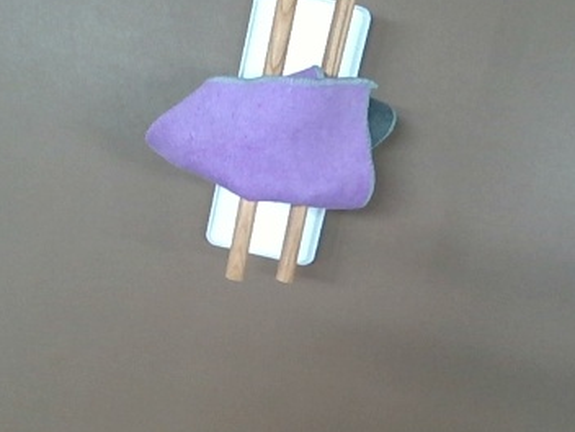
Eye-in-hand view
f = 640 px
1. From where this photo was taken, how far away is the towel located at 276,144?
47.4 cm
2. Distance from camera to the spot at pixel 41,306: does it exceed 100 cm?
no
